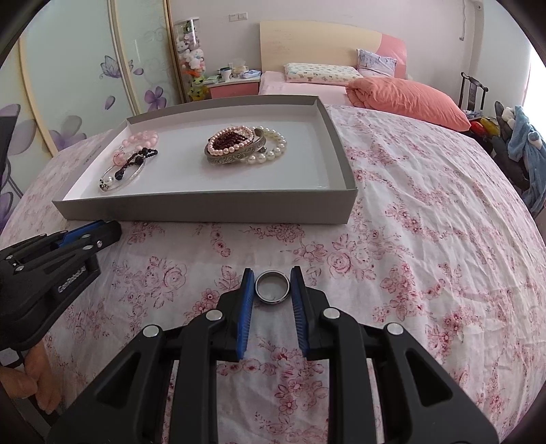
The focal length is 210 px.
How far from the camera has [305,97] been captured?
0.840 ft

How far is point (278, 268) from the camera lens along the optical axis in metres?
0.13

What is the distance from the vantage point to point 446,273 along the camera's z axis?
0.12 metres

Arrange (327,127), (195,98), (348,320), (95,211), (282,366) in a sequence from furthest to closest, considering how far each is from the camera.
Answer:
(195,98) → (327,127) → (95,211) → (282,366) → (348,320)

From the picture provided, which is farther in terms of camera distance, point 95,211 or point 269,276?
point 95,211

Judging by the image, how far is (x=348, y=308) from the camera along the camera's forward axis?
0.11 m

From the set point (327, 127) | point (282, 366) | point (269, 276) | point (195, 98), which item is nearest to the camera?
point (282, 366)

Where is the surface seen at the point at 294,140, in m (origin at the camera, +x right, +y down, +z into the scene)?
(0.025, -0.093, 0.228)

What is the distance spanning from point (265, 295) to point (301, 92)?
143.4 centimetres

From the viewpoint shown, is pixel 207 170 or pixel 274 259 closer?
pixel 274 259

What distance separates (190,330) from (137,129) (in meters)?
0.35

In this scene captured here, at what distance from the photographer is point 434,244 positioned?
13.5 cm

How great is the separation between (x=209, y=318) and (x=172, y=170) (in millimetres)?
180

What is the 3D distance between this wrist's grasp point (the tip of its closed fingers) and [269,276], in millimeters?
5

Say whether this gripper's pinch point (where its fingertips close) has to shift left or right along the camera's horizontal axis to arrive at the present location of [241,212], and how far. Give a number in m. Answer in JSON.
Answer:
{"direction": "left", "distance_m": 0.022}

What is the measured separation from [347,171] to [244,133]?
0.12 m

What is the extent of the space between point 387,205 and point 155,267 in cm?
19.2

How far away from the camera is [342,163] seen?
0.16 metres

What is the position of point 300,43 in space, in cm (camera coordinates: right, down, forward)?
(25.2, -161.7, 139.7)

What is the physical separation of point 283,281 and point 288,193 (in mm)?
53

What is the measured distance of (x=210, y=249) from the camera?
143 millimetres

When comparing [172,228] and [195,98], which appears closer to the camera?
[172,228]

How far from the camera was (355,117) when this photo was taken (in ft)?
0.92

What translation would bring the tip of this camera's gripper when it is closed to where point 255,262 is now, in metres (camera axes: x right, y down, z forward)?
(-0.012, -0.010, 0.006)

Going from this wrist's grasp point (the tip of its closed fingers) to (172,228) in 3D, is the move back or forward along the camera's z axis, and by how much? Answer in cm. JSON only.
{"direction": "forward", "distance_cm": 2.6}

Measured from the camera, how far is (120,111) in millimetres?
1005

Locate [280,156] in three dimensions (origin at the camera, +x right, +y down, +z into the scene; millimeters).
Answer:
(8, -66, 207)
